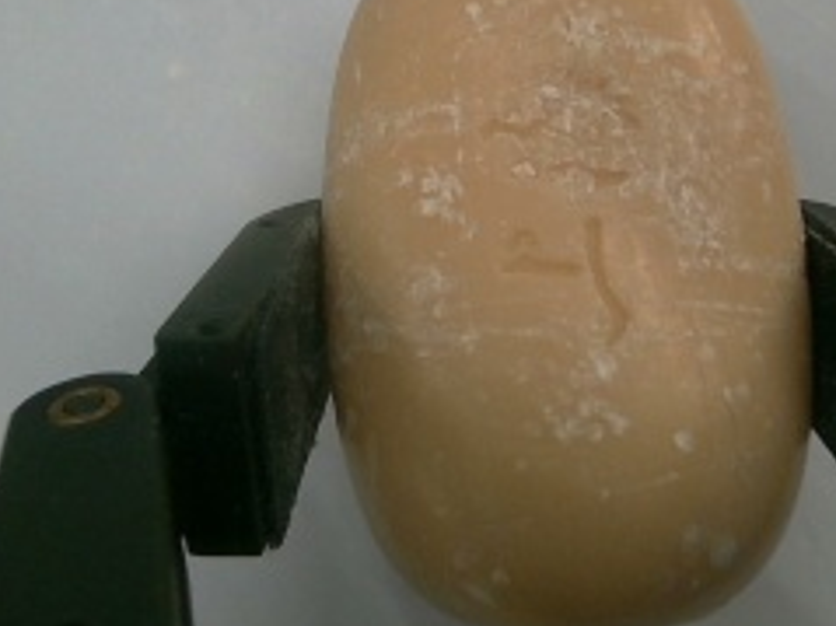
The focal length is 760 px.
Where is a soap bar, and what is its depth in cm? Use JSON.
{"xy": [564, 253], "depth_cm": 7.4}
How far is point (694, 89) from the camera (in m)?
0.080
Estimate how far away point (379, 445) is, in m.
0.076
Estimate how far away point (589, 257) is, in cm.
7.4
